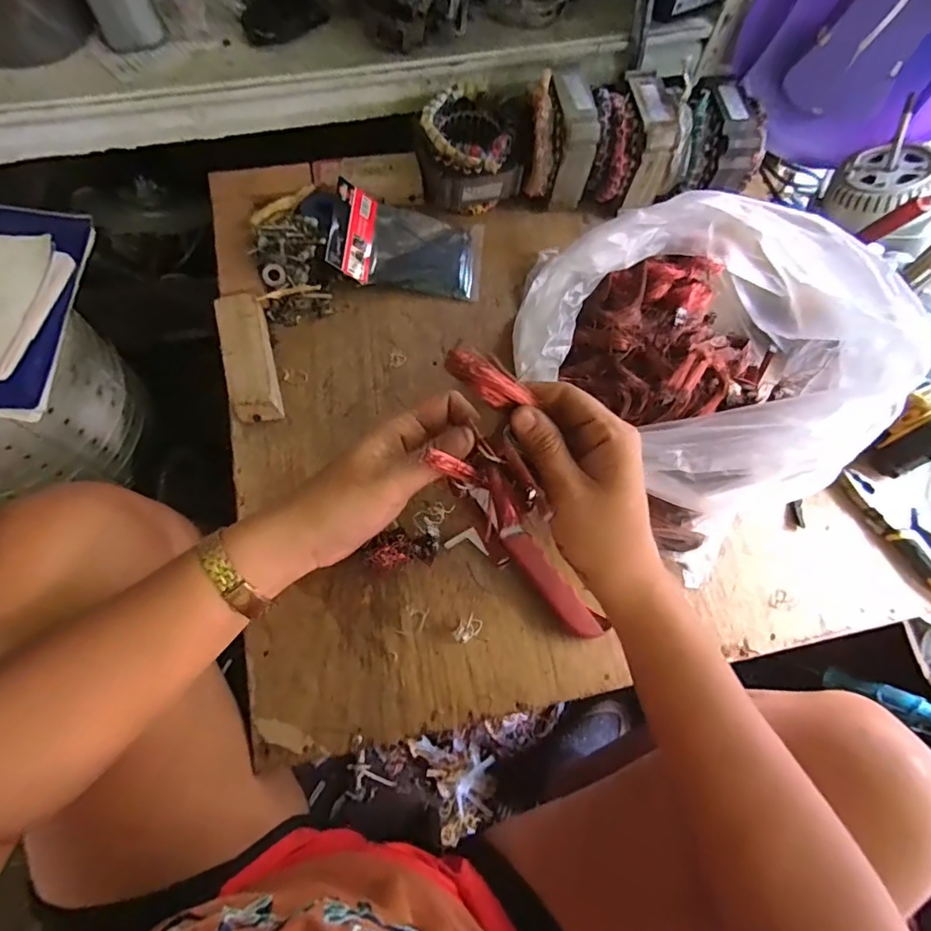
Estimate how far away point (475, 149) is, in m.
0.522
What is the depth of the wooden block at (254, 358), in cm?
49.2
